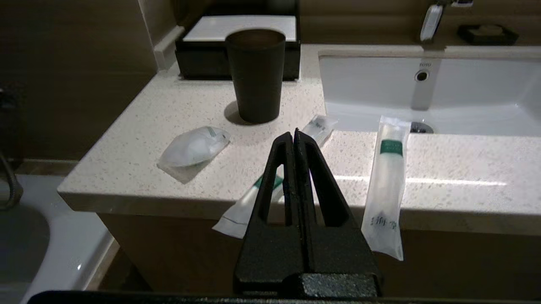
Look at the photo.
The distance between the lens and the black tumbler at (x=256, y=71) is 33.2 centimeters.
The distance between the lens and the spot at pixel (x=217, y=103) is 43.8 centimeters.
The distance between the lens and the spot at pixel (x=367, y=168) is 32.2 centimeters.
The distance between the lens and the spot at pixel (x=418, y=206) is 28.2 centimeters.
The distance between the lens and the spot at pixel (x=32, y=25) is 49.4 centimeters.
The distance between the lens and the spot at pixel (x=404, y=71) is 60.9 centimeters.
